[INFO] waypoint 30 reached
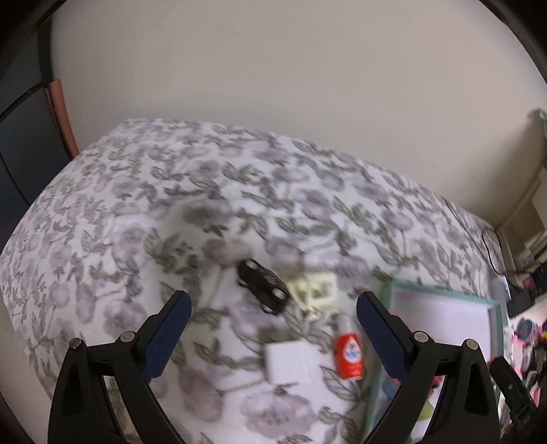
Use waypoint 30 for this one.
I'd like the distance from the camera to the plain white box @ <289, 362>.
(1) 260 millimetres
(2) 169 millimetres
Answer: (2) 169 millimetres
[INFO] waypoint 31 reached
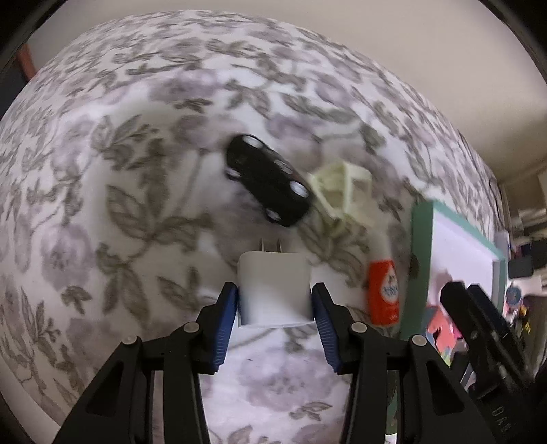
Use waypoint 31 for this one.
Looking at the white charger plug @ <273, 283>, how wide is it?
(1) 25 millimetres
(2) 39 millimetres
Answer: (2) 39 millimetres
